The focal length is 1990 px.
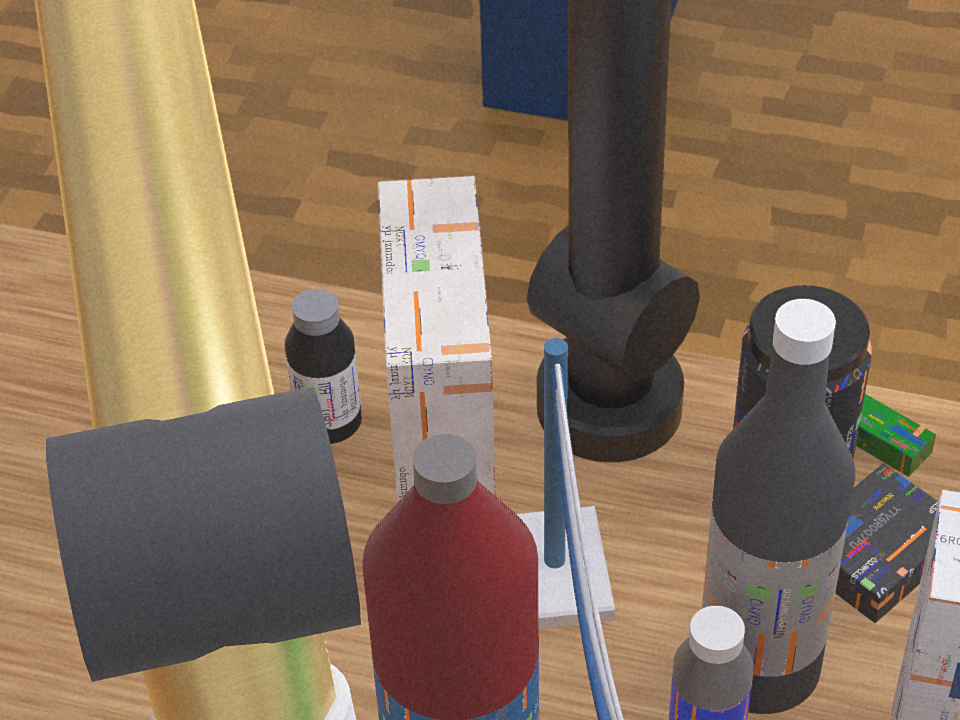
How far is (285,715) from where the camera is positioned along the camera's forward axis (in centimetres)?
65.4

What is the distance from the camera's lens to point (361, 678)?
4.023 ft

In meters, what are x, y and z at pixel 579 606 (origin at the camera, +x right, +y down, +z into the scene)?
(0.056, 0.138, 1.116)

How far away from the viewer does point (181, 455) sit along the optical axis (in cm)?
62.3

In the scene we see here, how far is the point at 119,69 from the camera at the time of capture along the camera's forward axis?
28.91 inches

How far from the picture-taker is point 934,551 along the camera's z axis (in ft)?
3.369

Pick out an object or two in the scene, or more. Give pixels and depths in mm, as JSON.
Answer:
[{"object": "box", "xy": [435, 320], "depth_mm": 1161}]

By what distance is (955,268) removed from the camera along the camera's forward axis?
2696 millimetres

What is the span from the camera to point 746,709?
114.2 cm

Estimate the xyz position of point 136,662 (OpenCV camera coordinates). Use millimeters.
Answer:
(-108, 95, 629)

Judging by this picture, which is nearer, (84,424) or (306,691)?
(306,691)

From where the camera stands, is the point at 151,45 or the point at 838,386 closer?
the point at 151,45

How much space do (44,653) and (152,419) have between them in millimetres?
645

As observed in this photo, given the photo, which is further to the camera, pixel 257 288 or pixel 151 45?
pixel 257 288

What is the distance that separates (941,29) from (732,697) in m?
2.134

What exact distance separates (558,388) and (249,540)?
52.0cm

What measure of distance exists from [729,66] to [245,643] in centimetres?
246.8

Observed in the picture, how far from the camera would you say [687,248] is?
2.735m
